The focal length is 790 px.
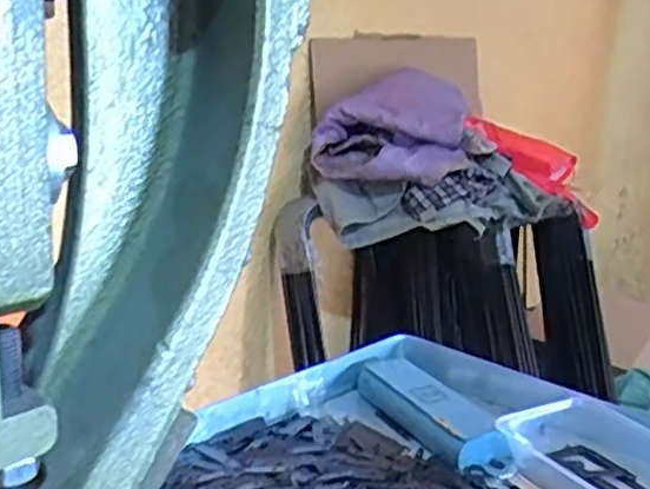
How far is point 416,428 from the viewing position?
0.676 metres

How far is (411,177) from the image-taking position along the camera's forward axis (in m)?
1.428

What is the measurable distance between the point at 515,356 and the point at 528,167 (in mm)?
418

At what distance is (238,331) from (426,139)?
0.552 meters

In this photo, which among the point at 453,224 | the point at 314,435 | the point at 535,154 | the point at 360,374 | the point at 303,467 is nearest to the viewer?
the point at 303,467

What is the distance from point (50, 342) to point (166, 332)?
3.4 cm

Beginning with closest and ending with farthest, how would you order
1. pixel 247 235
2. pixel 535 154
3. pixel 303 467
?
pixel 247 235
pixel 303 467
pixel 535 154

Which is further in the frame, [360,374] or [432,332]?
[432,332]

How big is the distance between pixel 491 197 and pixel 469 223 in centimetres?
8.5

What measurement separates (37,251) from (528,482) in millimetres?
515

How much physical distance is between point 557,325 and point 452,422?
4.232 ft

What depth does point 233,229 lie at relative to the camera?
21.7 centimetres

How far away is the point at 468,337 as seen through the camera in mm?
1756

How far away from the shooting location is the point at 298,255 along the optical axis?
1563mm

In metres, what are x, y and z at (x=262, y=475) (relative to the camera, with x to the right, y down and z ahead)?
(-0.046, 0.167, 0.579)

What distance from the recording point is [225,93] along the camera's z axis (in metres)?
0.221

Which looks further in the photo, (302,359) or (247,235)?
(302,359)

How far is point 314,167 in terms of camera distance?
1.576 meters

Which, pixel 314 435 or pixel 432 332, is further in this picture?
pixel 432 332

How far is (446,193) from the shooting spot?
148.7cm

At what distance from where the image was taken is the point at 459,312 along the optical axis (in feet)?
5.654

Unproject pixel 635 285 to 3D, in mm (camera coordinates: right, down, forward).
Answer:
(1097, 146, 2772)

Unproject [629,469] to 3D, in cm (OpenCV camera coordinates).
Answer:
(24.7, 18.2, 63.5)
